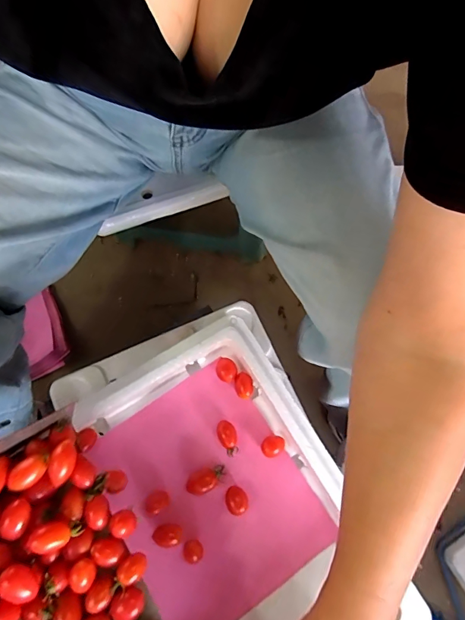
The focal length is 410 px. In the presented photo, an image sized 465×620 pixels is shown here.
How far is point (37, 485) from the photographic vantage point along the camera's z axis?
1.110 ft

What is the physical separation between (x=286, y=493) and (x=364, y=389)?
0.21 m

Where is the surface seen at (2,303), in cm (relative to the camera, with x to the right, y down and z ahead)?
(-27.2, -0.8, 47.8)

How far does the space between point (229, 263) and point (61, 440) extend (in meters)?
0.52

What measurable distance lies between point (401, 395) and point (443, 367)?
0.106 ft

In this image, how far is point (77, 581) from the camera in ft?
1.06

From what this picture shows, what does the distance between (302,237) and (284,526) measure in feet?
0.98

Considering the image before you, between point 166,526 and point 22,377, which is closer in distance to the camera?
point 166,526

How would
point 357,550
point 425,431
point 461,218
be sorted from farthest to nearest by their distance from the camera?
point 357,550 > point 425,431 > point 461,218

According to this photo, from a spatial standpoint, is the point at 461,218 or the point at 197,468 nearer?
the point at 461,218

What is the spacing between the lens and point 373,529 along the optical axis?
0.28m

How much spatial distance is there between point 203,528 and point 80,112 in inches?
17.68

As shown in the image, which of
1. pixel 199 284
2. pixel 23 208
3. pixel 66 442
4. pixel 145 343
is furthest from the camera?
pixel 199 284

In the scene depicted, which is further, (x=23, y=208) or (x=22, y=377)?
(x=22, y=377)

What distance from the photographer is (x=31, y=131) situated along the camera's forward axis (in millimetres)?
384

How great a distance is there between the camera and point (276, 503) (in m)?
0.44

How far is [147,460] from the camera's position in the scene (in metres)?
0.44

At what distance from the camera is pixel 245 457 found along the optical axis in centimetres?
45.4

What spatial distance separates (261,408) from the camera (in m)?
0.47

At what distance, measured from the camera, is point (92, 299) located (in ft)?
2.53

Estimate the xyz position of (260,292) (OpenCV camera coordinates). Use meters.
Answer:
(0.055, -0.034, 0.797)

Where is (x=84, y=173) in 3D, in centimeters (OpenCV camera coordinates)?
(-15.6, -14.4, 42.4)

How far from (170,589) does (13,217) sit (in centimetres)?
39.9
